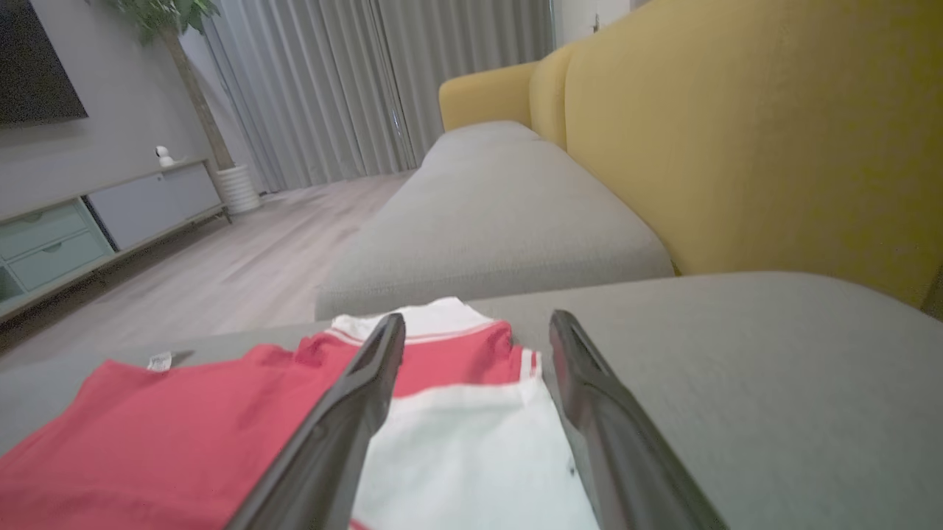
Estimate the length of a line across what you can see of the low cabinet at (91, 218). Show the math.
Real span ~ 35.0 cm
Edges: (80, 194), (112, 260)
Apparent span = sqrt((112 - 80)**2 + (260 - 194)**2) = 73 px
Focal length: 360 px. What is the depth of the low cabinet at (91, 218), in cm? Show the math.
Distance from the camera = focal length * real span / apparent span = 360 * 35.0 / 73 = 172.6 cm
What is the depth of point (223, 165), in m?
2.868
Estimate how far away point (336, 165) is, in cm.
352.6
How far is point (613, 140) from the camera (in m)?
0.820
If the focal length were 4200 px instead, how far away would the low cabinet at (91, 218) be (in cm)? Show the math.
Distance from the camera = focal length * real span / apparent span = 4200 * 35.0 / 73 = 2013.7 cm
